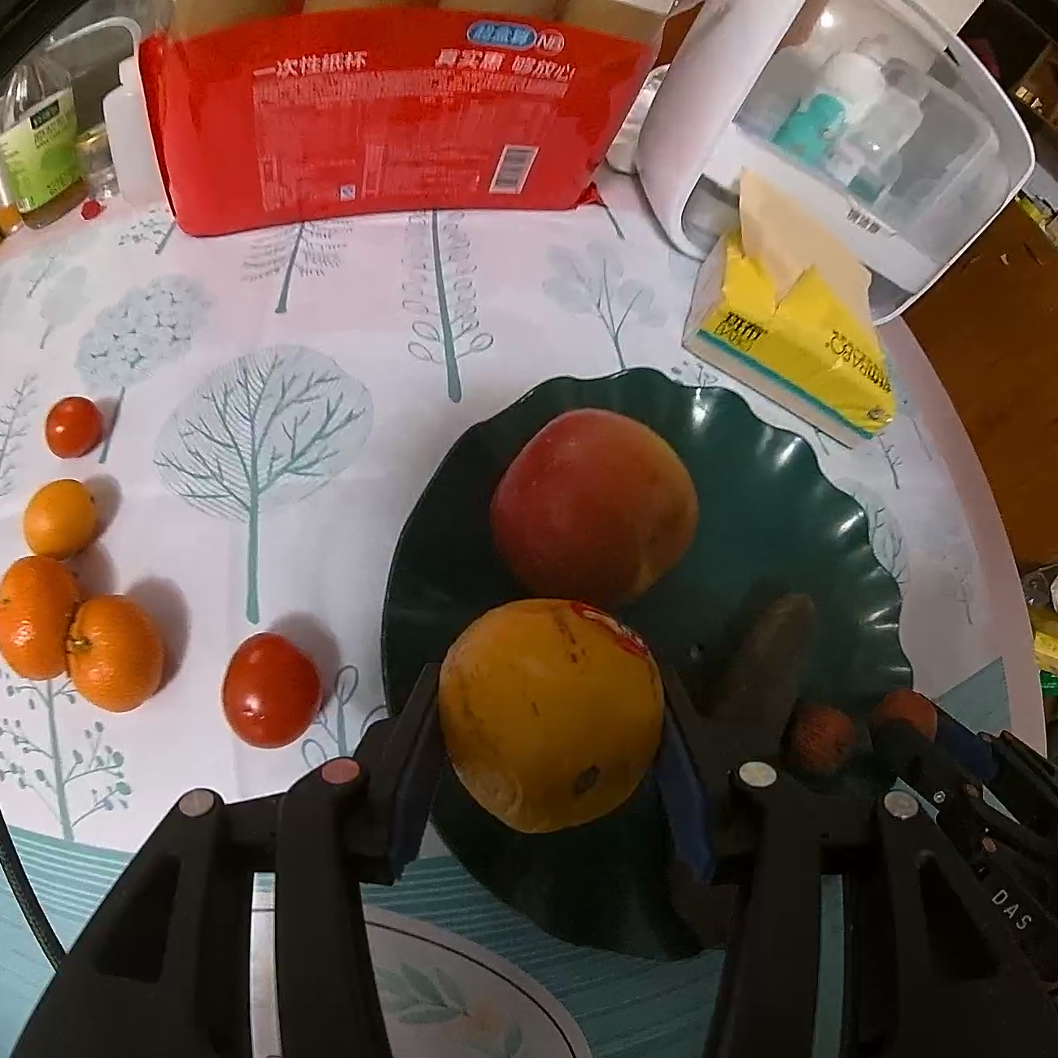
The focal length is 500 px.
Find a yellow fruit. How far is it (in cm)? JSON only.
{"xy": [551, 696], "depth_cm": 8.7}
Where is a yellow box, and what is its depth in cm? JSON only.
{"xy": [804, 351], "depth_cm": 23.5}
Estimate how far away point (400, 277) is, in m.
0.23
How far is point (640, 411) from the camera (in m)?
0.21
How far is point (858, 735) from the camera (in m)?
0.18
